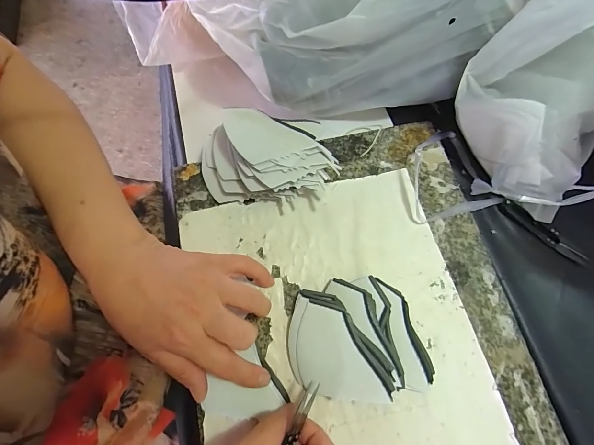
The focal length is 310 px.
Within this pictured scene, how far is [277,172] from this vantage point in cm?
29.2

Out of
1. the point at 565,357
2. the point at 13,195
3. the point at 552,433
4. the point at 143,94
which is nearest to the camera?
the point at 13,195

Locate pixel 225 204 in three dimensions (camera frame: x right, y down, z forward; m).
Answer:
(-0.074, -0.019, 0.321)

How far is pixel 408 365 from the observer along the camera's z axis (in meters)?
0.26

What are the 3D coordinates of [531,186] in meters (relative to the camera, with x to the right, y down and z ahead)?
(0.244, -0.038, 0.321)

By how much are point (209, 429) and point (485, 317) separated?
0.27 metres

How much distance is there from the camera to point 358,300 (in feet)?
0.91

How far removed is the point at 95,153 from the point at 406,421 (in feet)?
1.16

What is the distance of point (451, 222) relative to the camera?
0.32 metres

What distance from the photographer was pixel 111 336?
30.7cm

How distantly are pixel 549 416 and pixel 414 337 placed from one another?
12.5cm

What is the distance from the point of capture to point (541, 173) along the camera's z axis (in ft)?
1.01

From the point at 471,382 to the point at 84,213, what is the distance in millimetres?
353

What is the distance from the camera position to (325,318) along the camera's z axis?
26.9cm

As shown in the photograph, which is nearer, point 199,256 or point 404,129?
point 199,256

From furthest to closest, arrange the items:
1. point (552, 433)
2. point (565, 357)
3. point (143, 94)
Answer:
1. point (143, 94)
2. point (565, 357)
3. point (552, 433)

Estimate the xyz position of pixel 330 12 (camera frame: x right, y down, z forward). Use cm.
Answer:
(3.0, -18.9, 27.7)

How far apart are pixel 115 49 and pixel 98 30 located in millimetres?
169

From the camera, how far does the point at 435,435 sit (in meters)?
0.26

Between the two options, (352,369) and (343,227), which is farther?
(343,227)

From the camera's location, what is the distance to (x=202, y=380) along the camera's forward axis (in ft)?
0.83

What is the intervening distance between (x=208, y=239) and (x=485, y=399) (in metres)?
0.29

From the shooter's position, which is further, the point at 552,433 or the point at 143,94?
the point at 143,94
